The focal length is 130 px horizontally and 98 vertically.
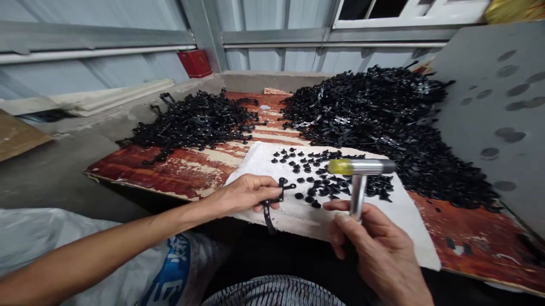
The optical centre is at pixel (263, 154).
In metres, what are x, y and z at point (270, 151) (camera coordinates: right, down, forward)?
(0.020, -0.010, 0.356)

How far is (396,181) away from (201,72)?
951 millimetres

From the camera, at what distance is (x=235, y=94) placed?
0.778m

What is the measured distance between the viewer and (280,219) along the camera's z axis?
236 mm

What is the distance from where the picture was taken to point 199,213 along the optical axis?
0.159m

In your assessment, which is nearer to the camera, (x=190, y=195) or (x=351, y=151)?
(x=190, y=195)

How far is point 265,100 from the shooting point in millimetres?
705

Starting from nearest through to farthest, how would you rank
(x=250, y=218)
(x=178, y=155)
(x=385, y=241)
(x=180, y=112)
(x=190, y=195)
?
(x=385, y=241)
(x=250, y=218)
(x=190, y=195)
(x=178, y=155)
(x=180, y=112)

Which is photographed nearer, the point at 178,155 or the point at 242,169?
the point at 242,169

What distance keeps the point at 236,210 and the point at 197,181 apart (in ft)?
0.615

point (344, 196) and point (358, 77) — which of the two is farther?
point (358, 77)

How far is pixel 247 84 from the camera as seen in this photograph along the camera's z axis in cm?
75.6

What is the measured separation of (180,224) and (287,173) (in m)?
0.216

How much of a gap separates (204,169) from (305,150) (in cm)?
27.5

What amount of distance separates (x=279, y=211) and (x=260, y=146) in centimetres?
21.9

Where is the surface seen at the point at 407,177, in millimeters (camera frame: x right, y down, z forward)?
(319, 69, 293)

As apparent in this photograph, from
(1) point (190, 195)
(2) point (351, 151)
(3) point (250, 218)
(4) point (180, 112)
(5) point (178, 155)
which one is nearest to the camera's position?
(3) point (250, 218)

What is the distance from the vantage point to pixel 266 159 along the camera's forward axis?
0.336 m

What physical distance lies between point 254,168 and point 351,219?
8.33 inches

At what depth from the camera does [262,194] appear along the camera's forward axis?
0.621 ft

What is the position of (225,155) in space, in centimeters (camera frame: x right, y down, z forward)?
(-10.7, 0.7, 37.7)

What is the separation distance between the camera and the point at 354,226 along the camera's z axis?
14.6 centimetres

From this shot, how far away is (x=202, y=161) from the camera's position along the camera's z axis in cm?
36.3
